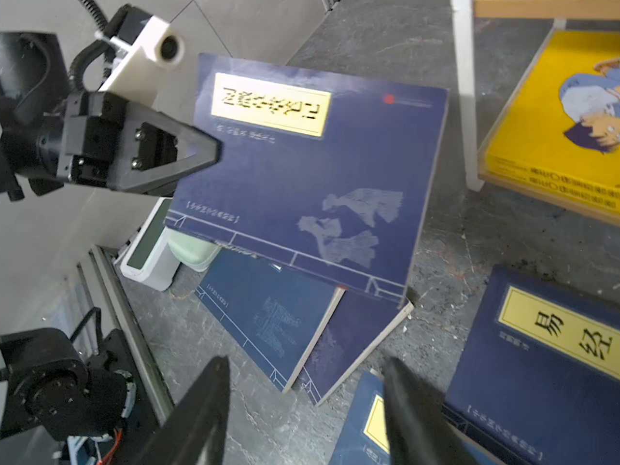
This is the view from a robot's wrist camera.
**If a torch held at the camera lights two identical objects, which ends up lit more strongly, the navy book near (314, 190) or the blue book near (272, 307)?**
the navy book

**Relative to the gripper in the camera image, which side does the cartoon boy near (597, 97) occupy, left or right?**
right

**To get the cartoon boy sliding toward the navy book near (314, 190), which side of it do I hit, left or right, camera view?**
right

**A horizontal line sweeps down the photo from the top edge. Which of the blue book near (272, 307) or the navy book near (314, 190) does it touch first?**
the navy book

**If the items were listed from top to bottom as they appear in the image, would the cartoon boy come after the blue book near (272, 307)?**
no

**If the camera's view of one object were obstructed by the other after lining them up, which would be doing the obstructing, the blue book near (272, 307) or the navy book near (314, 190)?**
the navy book

